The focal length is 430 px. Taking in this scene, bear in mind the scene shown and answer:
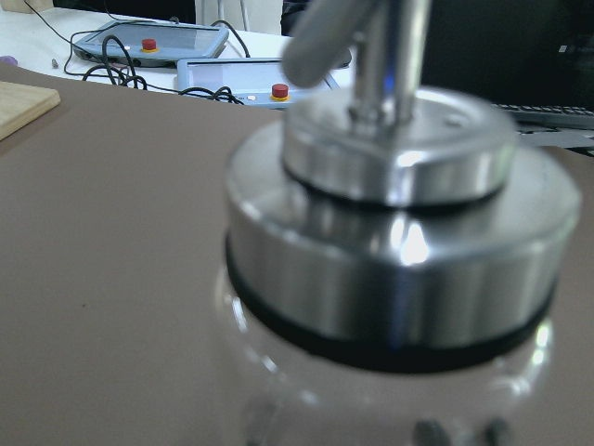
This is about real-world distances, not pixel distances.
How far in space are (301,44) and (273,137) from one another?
0.198m

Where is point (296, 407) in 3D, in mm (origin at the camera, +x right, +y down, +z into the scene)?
(-1, 103, 239)

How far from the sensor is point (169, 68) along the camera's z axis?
35.15 inches

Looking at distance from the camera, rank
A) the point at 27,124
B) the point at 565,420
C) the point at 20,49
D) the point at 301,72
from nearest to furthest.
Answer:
the point at 301,72 → the point at 565,420 → the point at 27,124 → the point at 20,49

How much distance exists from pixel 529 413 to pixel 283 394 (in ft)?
0.469

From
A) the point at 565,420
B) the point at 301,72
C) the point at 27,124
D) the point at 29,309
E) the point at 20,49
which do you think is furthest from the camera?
the point at 20,49

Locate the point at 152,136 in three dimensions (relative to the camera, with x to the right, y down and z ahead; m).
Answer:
(-0.159, -0.093, 0.468)

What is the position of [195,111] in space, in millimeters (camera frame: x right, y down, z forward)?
(-125, -135, 523)

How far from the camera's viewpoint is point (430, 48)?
501 millimetres

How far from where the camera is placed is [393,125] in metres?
0.316

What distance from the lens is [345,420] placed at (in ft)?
0.772

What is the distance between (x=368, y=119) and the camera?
314 millimetres

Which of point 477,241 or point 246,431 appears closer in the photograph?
point 246,431

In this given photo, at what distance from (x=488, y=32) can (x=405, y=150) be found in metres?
0.288

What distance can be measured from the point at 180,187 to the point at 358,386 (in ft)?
0.799

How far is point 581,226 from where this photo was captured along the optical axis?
0.394m

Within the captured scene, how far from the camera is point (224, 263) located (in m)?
0.320

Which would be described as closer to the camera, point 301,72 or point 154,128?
point 301,72

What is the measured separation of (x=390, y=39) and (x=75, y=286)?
0.268 m

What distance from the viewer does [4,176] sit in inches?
15.38

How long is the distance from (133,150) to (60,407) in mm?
276

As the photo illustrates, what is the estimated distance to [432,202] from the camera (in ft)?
0.989

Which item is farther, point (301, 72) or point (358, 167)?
point (358, 167)
